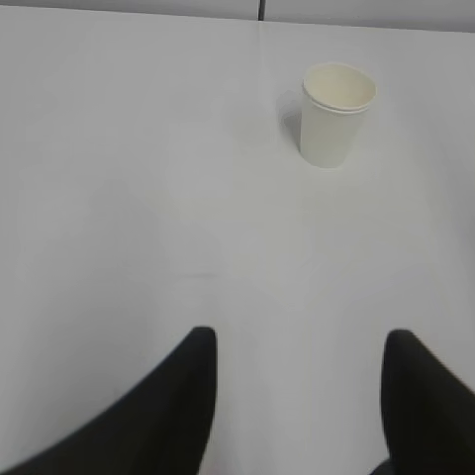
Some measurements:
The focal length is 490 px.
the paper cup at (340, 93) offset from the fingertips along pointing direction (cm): 39.6
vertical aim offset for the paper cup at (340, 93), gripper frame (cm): up by 1.8
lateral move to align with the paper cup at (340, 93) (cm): right by 4.0
